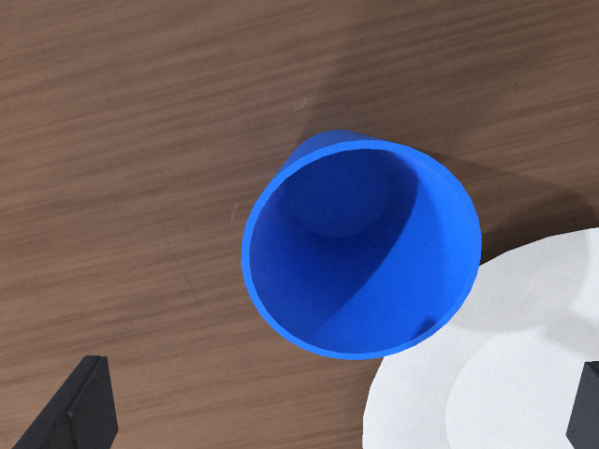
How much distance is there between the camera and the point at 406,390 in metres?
0.308

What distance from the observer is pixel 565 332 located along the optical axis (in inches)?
12.05

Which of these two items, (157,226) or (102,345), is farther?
(102,345)

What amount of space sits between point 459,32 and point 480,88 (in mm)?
30

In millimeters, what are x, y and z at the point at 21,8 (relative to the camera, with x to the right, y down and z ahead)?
(-133, -103, 240)

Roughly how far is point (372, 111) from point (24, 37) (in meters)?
0.175

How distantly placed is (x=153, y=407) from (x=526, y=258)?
24.6 centimetres

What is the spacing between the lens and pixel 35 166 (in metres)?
0.267

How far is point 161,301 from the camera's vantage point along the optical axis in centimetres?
29.8

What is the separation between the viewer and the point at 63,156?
0.266m

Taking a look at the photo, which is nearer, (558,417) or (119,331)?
(119,331)

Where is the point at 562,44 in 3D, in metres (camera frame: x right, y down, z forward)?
(0.131, -0.090, 0.250)

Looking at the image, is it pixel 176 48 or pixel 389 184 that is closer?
pixel 176 48

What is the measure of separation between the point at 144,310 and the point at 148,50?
14.8 centimetres

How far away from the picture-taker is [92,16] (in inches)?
9.52

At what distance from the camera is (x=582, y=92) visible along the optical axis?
0.259m

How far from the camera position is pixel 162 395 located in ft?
1.056
